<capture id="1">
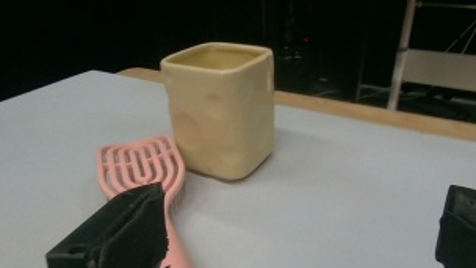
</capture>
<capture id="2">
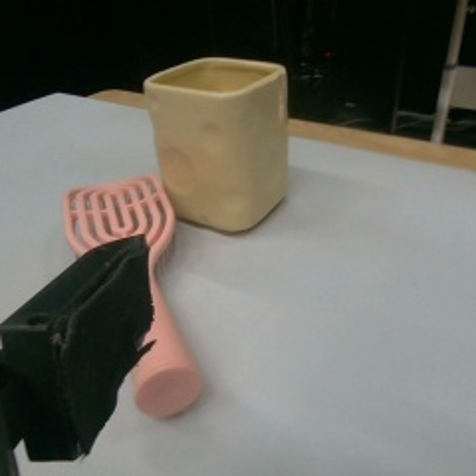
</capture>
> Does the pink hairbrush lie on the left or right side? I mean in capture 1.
left
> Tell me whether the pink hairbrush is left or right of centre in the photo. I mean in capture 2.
left
